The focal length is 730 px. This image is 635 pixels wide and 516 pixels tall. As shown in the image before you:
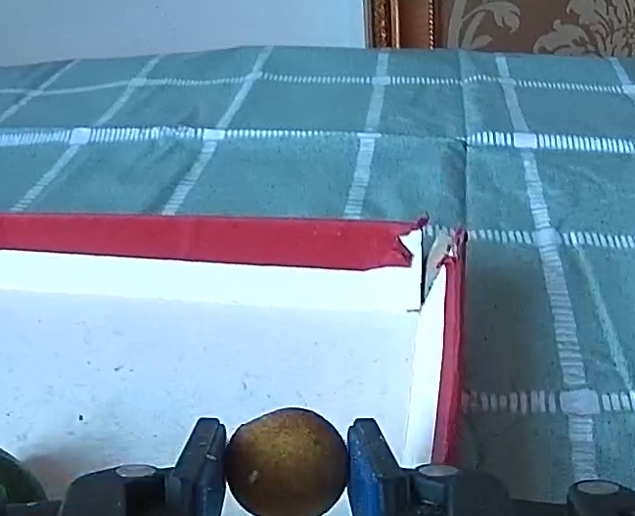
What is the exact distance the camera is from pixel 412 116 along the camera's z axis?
17.44 inches

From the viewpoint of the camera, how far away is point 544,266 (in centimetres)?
29.9

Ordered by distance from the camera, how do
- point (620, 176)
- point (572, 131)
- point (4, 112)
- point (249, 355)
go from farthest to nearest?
point (4, 112)
point (572, 131)
point (620, 176)
point (249, 355)

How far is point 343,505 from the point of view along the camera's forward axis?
199mm

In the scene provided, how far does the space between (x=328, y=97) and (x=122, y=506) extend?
1.373ft

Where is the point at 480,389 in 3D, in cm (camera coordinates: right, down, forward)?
(5.5, 4.4, 23.9)

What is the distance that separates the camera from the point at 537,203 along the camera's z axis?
1.126ft

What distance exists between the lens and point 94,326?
10.72 inches

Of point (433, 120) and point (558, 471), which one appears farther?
point (433, 120)

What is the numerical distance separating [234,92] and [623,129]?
0.259 meters

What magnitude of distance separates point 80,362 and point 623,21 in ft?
2.537

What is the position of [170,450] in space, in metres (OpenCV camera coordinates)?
(-0.046, 0.060, 0.221)

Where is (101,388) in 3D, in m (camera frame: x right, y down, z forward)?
(-0.075, 0.046, 0.246)

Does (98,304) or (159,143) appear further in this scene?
(159,143)

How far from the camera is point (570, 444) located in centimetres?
21.5

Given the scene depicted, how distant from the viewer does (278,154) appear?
1.332 feet

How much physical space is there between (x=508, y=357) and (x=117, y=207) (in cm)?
21.2

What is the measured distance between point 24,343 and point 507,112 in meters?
0.315

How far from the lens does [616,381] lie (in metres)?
0.238

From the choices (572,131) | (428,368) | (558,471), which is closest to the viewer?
(558,471)

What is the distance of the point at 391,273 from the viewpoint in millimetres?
266

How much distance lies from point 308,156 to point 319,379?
0.187 metres

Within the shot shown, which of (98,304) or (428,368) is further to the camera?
(98,304)
